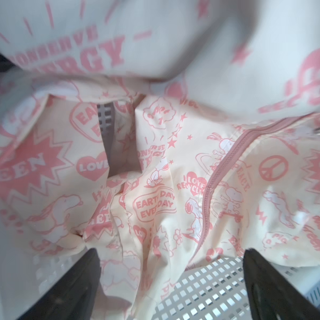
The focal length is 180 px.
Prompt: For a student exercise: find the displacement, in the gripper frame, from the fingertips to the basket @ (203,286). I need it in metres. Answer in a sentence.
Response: Your fingertips get to the basket @ (203,286) if you move the hand 0.052 metres right, 0.196 metres down and 0.097 metres forward.

